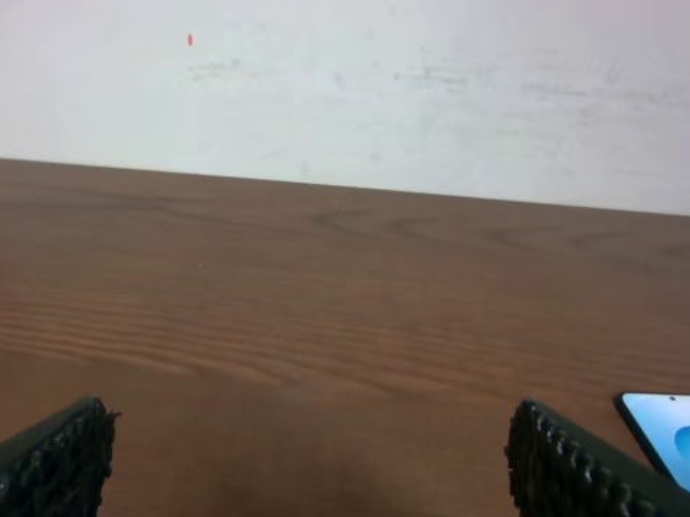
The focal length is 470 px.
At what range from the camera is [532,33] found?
533 millimetres

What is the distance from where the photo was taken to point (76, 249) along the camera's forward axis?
44.8 cm

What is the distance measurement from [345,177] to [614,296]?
34.0 centimetres

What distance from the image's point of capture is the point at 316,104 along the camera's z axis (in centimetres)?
58.2

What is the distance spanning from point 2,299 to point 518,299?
450 mm

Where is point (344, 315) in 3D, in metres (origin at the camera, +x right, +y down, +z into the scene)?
(-0.001, 0.048, 0.395)

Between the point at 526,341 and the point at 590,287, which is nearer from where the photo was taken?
the point at 526,341

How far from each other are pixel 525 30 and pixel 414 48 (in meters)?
0.12

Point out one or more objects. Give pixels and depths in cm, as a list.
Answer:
- pale wall [354, 86]: 57.0 cm

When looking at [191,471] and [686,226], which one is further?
[686,226]

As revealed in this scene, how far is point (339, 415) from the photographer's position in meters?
0.30

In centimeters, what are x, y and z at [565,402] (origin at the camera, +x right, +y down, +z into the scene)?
(15.3, 10.1, 33.4)

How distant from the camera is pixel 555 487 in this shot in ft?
0.27

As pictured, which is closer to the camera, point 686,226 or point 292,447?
point 292,447

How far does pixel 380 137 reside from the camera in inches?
23.59

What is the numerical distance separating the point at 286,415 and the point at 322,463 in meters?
0.04

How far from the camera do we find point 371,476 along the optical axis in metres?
0.27

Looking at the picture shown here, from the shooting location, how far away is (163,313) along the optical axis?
1.234 feet
